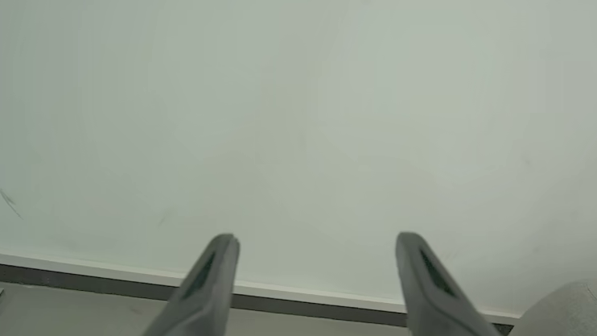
1. Quick one: depth of the surface at x=447, y=218? Tell me briefly.
Depth: 0.751 metres.
2. Find the depth of the surface at x=505, y=213. Tell me briefly.
0.757 metres from the camera.
3. Which has the larger distance to the camera, the surface at x=104, y=83 or the surface at x=165, y=233? Answer in a sentence.
The surface at x=165, y=233 is farther.
4. The surface at x=527, y=124 is how far from the camera? Tell me briefly.
About 0.690 metres.
5. How far is the surface at x=277, y=42 from where the picture was taken? Tell me briefly.
Roughly 0.609 metres.
6. Less than 1 metre between the lens and the surface at x=566, y=87? Reply YES or NO.
YES
7. distance the surface at x=277, y=42 and the surface at x=447, y=218
Tell me briefly.
Straight line: 0.451 metres.
